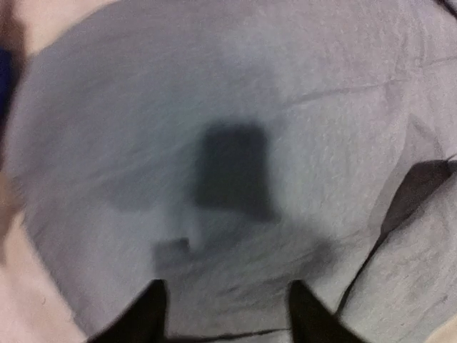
[request] Sighting down the gripper, is the grey cloth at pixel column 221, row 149 within 5.1 centimetres of that line? Reply YES or NO.
[reply] YES
[request] Tell me the distance from the camera to the grey cloth. No need to be exact. Tell me briefly.
[reply] That's 14 centimetres.
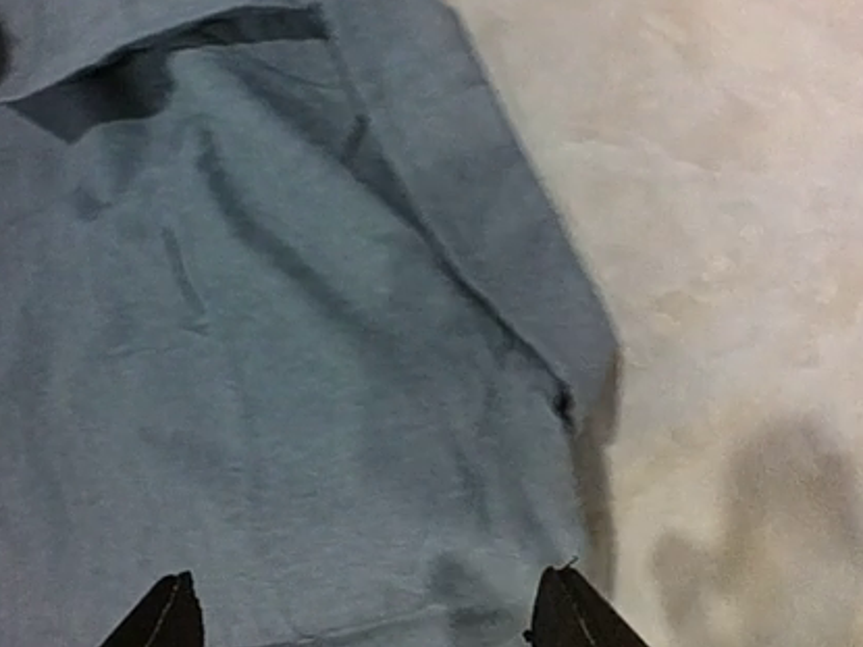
[request] Tell me the distance from the camera to the grey cloth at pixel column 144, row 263. No need to be exact. Tell me briefly.
[reply] That's 25 centimetres.
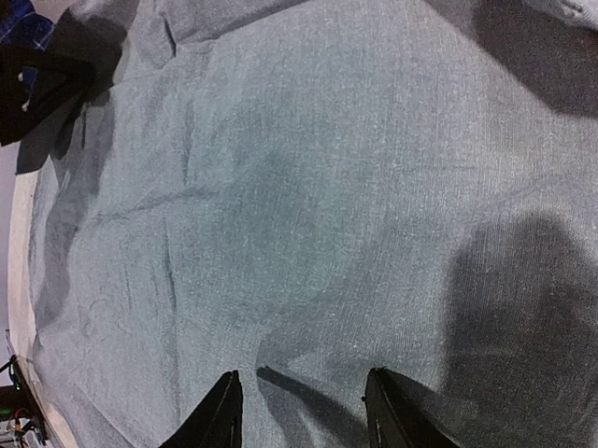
[request] Tell me the distance from the camera to the grey cloth at pixel column 320, row 191. No need to be exact. Tell me briefly.
[reply] That's 10 centimetres.
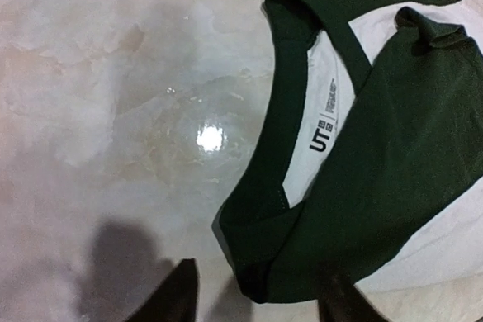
[request] Tell me the distance from the camera to the dark green sleeve cloth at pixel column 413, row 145. No need to be exact. Tell me briefly.
[reply] That's 19 centimetres.
